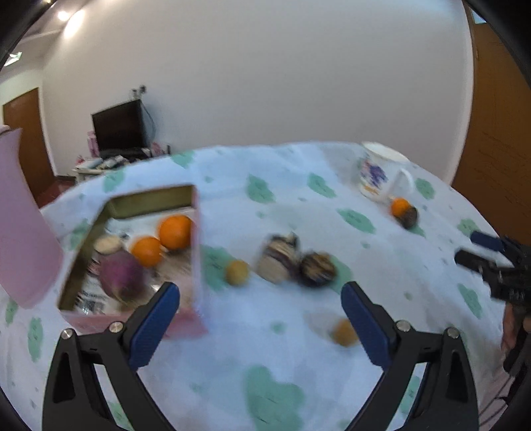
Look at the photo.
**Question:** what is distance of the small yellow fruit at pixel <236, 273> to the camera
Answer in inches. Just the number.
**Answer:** 7.6

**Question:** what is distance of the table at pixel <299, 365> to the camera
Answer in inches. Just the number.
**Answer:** 5.4

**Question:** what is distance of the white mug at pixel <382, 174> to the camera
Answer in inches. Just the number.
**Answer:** 12.3

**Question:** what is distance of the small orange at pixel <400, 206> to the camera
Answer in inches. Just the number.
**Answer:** 11.6

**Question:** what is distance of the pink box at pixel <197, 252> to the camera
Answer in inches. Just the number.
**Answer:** 6.9

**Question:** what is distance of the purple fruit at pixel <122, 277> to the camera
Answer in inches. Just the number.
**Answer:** 5.8

